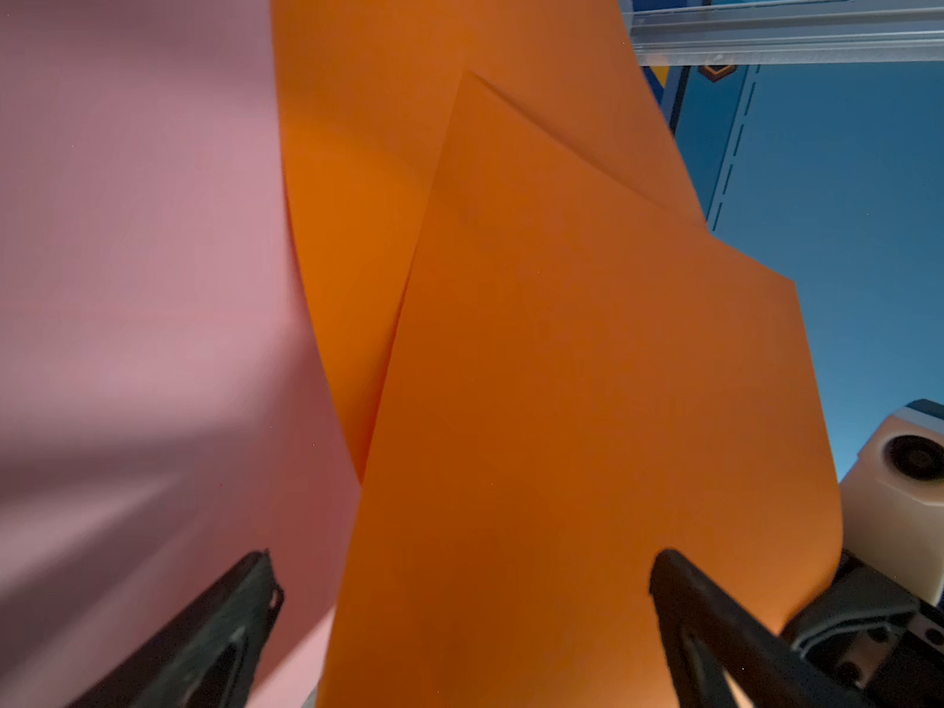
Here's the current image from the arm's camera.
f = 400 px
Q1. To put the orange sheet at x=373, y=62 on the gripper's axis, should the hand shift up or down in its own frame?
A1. up

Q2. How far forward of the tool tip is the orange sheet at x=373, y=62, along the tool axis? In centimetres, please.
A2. 7.0 centimetres

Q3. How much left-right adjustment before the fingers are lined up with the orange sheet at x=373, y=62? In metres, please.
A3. 0.026 metres to the left

